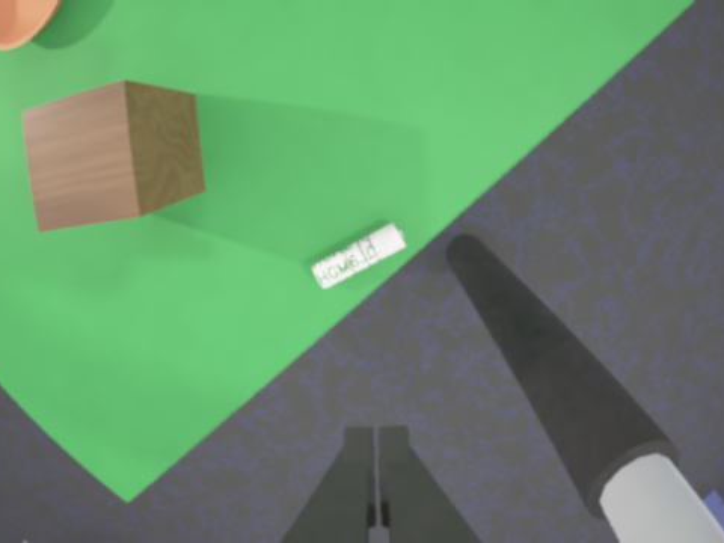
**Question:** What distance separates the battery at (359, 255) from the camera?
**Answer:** about 232 mm

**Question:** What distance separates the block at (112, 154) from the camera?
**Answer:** about 154 mm

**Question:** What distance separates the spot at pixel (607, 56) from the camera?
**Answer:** about 208 mm

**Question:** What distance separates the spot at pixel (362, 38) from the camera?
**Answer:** about 211 mm

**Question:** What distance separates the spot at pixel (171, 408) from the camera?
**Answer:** about 281 mm

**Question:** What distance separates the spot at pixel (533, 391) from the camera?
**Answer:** about 425 mm

